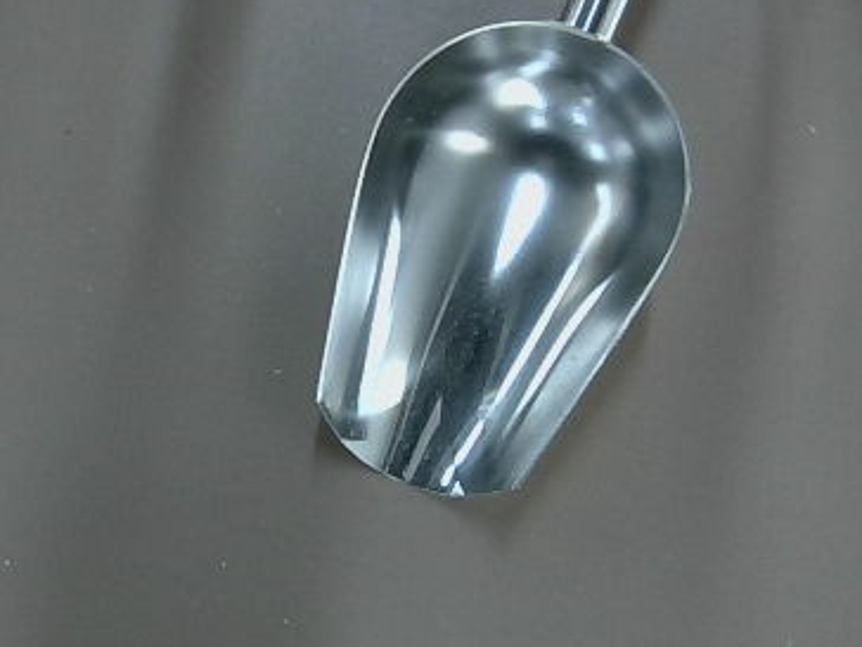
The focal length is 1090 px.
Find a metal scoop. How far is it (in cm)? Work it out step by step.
Position in the image: (524, 186)
Opposite edges: (431, 52), (686, 193)
Size in pixels = sqrt((686 - 431)^2 + (193 - 52)^2) = 291 px
True size: about 8.8 cm
Depth = focal length * true size / size in pixels = 1090 * 8.8 / 291 = 33.0 cm
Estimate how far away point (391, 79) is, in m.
0.378
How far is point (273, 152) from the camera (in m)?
0.374
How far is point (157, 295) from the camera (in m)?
0.365
